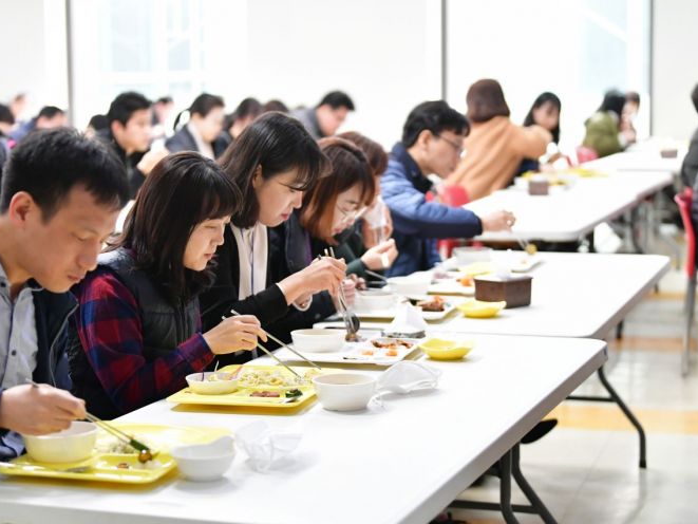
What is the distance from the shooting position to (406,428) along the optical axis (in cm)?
207

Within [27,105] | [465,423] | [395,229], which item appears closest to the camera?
[465,423]

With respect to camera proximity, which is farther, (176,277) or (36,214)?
(176,277)

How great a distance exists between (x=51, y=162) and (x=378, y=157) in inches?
85.0

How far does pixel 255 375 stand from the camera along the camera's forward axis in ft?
7.87

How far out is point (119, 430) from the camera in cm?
191

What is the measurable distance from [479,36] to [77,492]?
10626mm

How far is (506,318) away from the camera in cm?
320

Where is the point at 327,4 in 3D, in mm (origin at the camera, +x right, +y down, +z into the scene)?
(-202, -2465, 11358)

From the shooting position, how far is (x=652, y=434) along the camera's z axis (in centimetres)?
460

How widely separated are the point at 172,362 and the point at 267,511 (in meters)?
0.77

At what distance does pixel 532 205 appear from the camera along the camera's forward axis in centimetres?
586

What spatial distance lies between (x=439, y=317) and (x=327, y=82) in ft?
27.9

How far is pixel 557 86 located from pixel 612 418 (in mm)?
7986

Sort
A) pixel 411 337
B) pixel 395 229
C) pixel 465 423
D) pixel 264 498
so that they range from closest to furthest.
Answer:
pixel 264 498
pixel 465 423
pixel 411 337
pixel 395 229

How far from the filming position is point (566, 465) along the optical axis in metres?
4.18

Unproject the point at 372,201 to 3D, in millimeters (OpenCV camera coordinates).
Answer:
(70, -182, 3553)

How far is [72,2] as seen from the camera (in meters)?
11.7

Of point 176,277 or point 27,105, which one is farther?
point 27,105

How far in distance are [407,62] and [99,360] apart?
30.4 feet

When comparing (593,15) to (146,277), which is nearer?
(146,277)

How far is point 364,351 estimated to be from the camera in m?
2.68

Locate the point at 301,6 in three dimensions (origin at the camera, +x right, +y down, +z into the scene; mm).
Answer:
(-459, -2464, 11451)
